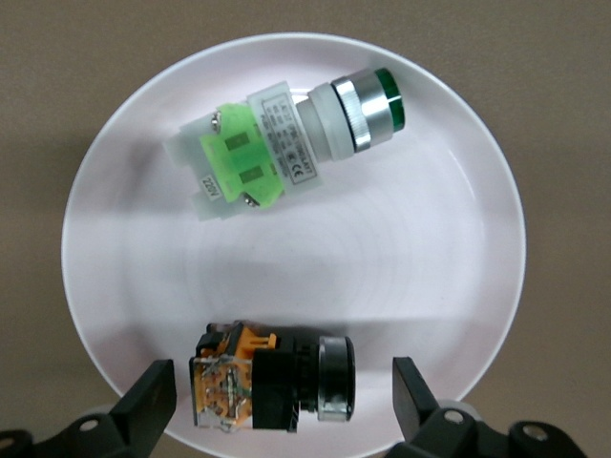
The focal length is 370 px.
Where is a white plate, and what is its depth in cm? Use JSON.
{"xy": [397, 257], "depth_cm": 16.5}
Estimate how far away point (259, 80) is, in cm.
13.6
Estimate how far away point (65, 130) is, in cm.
14.8
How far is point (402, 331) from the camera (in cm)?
17.5
